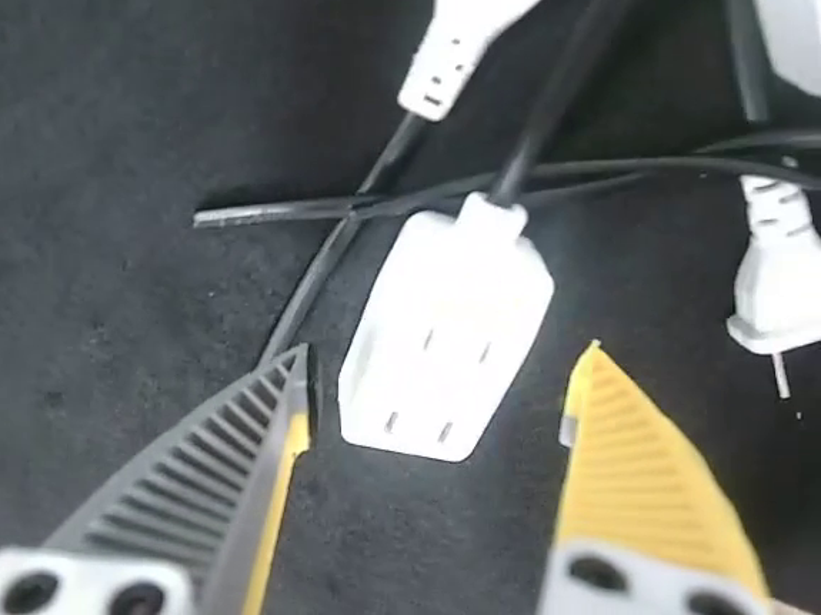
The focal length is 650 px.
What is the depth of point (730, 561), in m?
0.076
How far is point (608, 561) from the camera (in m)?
0.074
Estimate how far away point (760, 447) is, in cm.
16.4
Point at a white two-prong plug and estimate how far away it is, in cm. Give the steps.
Position in the image: (774, 321)
Edges: (771, 356), (789, 184)
Size in pixels = √((789 − 771)² + (356 − 184)²) = 173 px
Actual size ≈ 3.6 cm
Distance = focal length × actual size ÷ size in pixels = 650 × 3.6 ÷ 173 = 13.5 cm
